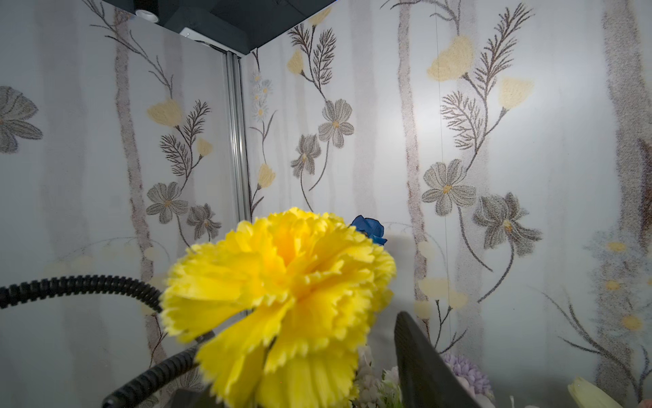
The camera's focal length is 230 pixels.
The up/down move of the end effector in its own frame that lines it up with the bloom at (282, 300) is 1.1 inches up.
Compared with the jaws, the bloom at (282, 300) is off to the left.
